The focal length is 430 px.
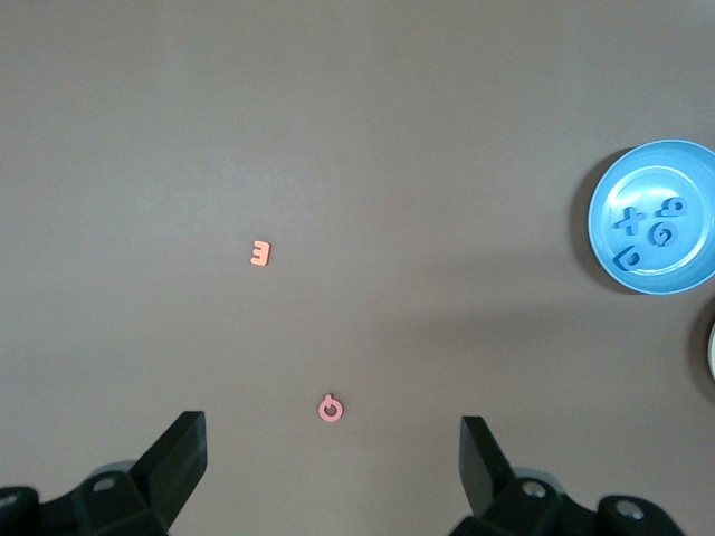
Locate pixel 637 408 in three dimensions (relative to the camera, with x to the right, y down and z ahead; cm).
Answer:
(38.8, 19.0, 60.3)

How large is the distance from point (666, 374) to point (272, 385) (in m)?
0.550

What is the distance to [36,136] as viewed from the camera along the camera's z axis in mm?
575

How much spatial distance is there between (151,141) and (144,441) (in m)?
0.423

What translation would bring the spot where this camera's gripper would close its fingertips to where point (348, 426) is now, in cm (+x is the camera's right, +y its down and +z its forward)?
(-0.8, 15.5, 44.8)

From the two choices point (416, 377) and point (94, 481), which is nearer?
point (94, 481)

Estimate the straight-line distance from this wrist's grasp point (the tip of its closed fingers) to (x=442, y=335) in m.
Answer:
0.449

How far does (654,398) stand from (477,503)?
61.4cm

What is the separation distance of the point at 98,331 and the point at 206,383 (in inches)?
6.57

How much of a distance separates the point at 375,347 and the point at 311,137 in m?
0.296

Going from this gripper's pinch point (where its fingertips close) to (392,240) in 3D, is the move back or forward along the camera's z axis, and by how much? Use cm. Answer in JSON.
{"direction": "forward", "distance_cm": 41.9}

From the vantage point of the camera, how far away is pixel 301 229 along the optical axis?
58.4 centimetres

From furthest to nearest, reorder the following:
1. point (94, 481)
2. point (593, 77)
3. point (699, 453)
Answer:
point (699, 453) → point (593, 77) → point (94, 481)

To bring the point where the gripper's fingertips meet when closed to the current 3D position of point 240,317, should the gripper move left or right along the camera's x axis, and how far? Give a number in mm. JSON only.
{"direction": "left", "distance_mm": 156}

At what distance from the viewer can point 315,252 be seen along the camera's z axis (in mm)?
587

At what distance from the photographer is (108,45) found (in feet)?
1.842

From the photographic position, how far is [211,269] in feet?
1.940

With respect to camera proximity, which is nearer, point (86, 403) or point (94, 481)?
point (94, 481)

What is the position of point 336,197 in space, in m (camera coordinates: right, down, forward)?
(-0.032, -0.101, 0.578)

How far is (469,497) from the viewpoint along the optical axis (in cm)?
13.7

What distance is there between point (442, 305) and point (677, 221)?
0.327 metres

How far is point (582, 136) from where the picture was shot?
0.565 metres

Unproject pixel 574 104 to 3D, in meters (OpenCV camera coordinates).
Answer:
(0.279, -0.220, 0.561)

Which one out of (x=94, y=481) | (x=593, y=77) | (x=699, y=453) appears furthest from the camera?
(x=699, y=453)

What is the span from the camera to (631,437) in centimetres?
60.7

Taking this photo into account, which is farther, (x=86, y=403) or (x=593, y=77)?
(x=86, y=403)

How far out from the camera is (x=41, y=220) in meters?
0.587
